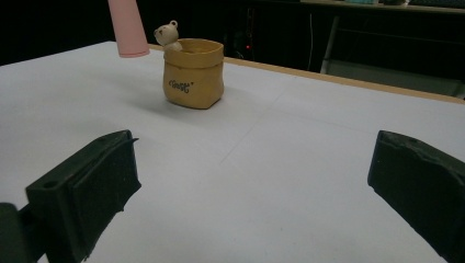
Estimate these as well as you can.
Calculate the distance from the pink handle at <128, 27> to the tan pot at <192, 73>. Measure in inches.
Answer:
3.4 in
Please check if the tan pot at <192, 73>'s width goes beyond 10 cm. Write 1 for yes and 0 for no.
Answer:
0
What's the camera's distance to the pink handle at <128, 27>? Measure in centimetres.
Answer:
23.5 cm
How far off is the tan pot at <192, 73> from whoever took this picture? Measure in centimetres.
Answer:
29.5 cm
